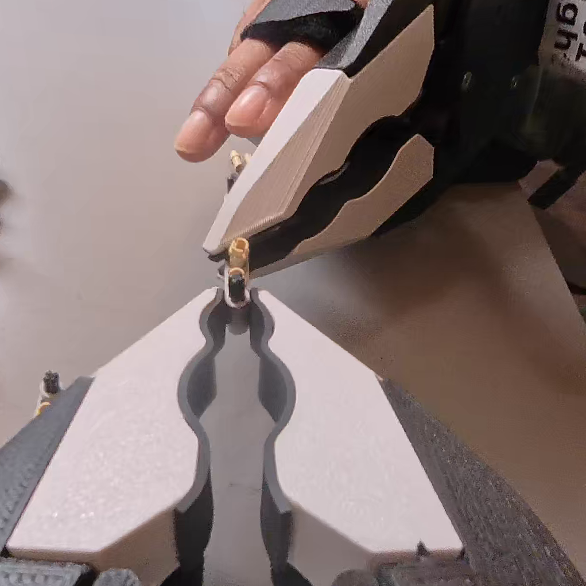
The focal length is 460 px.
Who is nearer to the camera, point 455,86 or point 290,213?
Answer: point 290,213
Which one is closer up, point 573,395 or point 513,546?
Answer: point 513,546
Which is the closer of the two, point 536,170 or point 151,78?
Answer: point 151,78
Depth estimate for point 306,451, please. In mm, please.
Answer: 78 millimeters
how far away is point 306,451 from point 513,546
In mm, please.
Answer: 32 millimeters
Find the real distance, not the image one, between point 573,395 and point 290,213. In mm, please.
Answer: 219 millimeters
